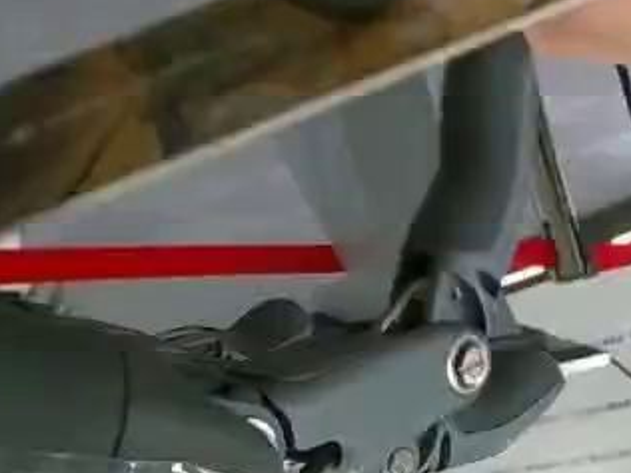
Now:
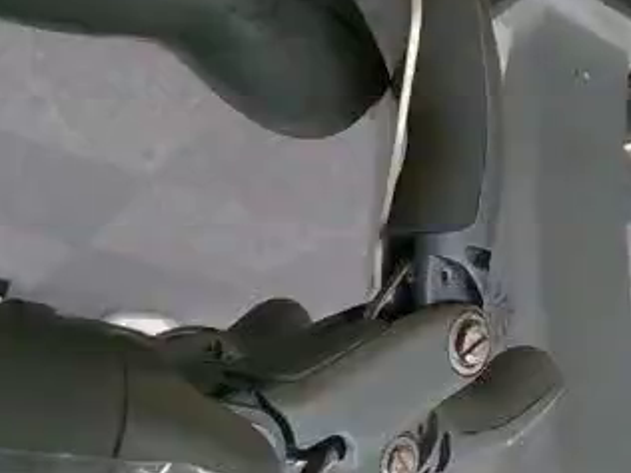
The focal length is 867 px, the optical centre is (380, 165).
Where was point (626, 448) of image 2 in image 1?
[416, 138]
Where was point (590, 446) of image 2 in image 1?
[381, 140]
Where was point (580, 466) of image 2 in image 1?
[373, 158]
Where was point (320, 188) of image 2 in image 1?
out of view
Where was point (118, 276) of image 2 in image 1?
out of view
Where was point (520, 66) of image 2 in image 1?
out of view
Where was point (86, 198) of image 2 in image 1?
out of view
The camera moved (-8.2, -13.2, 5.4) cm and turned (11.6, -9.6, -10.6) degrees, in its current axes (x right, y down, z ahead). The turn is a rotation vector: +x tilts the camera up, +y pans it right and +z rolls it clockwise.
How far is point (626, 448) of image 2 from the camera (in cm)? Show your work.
Same point in image 1: (416, 138)
Lens distortion: small
Corrected for the turn = (416, 138) rotated by (-11.6, 9.6, 10.6) degrees = (553, 337)
Parallax in y = 337 - 448 = -111 px
Pixels from centre = 337 - 165 = 172 px
Depth = (focal length * move down - pixels from centre * move ahead) / parallax = (867 * (-13.2) - 172 * 5.4) / (-111) = (-11444.4 - 928.8) / (-111) = -12373.2 / (-111) = 111.5 cm
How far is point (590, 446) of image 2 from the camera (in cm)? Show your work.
Same point in image 1: (381, 140)
Lens distortion: small
Corrected for the turn = (381, 140) rotated by (-11.6, 9.6, 10.6) degrees = (517, 332)
Parallax in y = 332 - 446 = -114 px
Pixels from centre = 332 - 165 = 167 px
Depth = (focal length * move down - pixels from centre * move ahead) / parallax = (867 * (-13.2) - 167 * 5.4) / (-114) = (-11444.4 - 901.8) / (-114) = -12346.2 / (-114) = 108.3 cm
